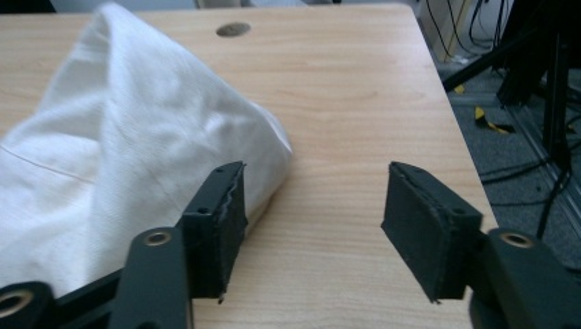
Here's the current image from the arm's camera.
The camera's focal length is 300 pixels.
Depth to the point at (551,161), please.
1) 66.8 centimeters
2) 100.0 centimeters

2

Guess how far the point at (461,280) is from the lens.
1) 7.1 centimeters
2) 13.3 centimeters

1

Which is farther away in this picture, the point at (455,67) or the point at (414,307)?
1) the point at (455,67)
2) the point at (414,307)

1

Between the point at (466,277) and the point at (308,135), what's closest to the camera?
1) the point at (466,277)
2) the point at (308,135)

1

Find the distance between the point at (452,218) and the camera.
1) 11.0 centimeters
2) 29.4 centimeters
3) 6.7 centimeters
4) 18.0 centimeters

3

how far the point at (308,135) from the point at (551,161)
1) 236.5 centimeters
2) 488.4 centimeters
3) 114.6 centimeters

3

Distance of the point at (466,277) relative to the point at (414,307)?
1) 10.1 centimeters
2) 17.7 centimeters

1

